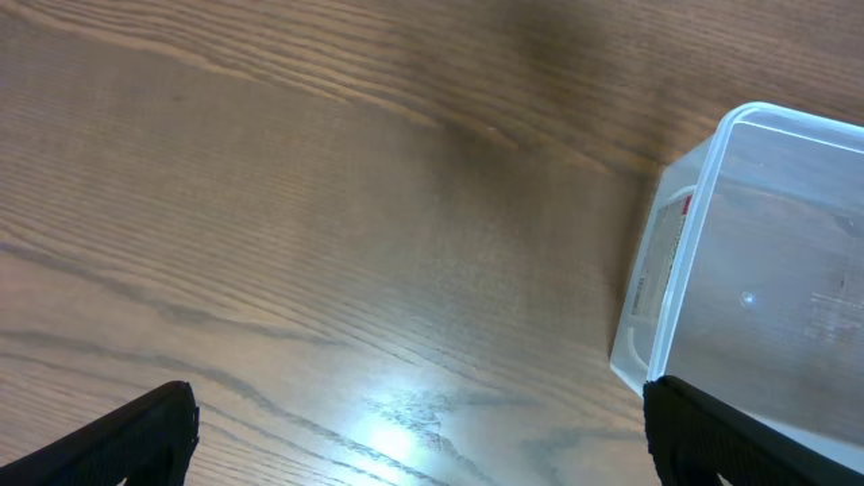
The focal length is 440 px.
Q: Which way to the container at (743, 315) from the tool tip, left or right?
A: Looks like right.
Q: What's the approach-axis offset to the container at (743, 315) from the fingertips? No need to be exact.
A: 196 mm in the pointing direction.
